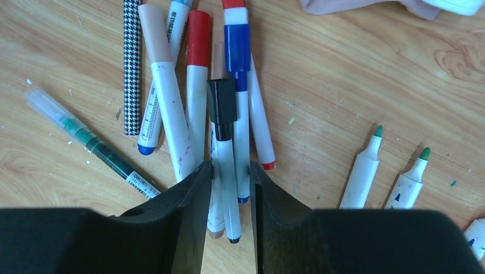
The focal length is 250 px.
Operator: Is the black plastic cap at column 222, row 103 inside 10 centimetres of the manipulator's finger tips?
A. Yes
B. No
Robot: A
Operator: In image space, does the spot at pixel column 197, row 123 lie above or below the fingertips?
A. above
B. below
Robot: A
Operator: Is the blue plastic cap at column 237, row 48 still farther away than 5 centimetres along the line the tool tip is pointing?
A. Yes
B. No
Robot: B
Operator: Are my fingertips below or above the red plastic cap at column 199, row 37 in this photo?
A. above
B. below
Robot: B
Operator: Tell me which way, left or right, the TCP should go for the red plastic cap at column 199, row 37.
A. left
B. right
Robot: A
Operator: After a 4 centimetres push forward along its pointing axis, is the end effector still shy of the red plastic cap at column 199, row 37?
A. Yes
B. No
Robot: A
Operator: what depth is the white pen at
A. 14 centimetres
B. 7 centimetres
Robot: A
